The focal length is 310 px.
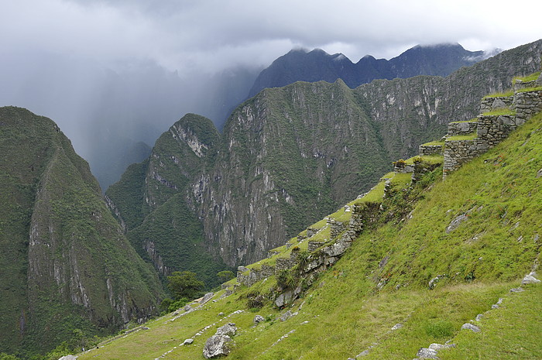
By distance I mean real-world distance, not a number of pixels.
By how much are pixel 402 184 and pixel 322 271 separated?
19.0 feet

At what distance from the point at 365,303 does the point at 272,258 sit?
1813 cm

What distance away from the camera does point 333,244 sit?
1541 cm

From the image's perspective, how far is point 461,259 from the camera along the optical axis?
7992 mm

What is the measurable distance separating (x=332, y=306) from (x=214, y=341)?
20.6ft

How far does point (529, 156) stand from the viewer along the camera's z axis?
912 centimetres

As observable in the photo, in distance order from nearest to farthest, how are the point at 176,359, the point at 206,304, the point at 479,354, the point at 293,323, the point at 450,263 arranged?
the point at 479,354, the point at 450,263, the point at 293,323, the point at 176,359, the point at 206,304

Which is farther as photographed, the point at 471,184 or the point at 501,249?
the point at 471,184

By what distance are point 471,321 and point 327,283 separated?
810 cm

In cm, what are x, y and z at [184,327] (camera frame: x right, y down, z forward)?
(-691, 1177, 2445)

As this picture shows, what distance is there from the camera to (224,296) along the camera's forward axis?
34.1 meters

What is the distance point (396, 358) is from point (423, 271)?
12.5ft

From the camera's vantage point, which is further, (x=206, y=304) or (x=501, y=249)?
(x=206, y=304)

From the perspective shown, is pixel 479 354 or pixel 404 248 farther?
pixel 404 248

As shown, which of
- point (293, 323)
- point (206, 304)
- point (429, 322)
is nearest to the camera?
point (429, 322)

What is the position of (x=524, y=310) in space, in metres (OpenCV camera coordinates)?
(4.49, 2.30, 5.41)

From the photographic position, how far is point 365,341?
7.31 m

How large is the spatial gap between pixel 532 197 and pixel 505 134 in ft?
17.3

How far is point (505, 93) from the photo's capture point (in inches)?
584

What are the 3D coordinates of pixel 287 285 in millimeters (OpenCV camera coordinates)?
(905, 5724, 16609)

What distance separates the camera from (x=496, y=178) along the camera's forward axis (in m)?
9.59

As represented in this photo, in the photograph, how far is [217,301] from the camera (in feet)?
103

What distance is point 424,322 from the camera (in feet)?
22.0
